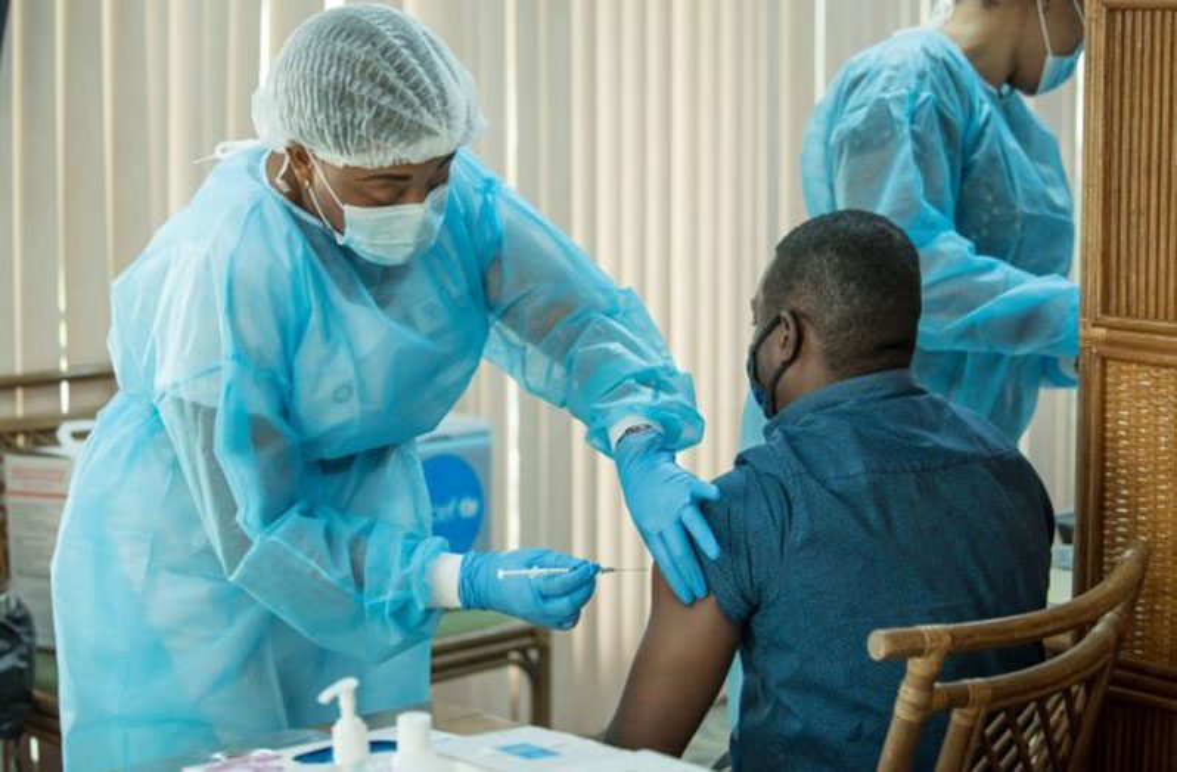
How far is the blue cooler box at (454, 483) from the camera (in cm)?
539.4
